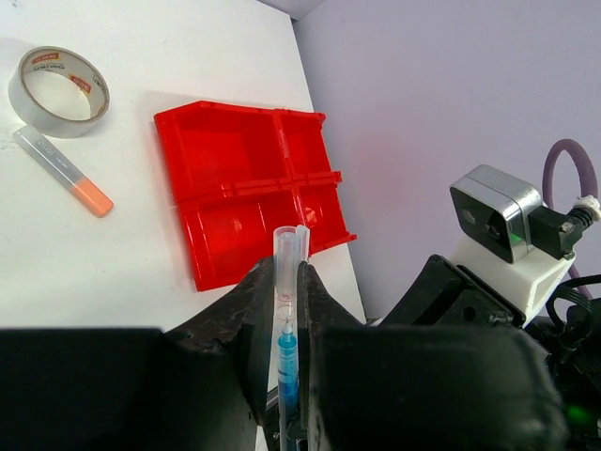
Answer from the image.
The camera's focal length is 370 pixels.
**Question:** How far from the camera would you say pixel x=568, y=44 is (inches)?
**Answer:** 22.0 in

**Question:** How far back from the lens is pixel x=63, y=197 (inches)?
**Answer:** 15.9 in

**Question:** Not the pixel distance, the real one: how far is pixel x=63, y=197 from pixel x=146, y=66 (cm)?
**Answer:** 22.9 cm

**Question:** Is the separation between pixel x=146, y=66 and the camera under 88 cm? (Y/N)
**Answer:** Y

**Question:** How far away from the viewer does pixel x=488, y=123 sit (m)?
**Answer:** 0.642 m

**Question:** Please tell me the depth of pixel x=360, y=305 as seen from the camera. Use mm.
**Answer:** 796 mm

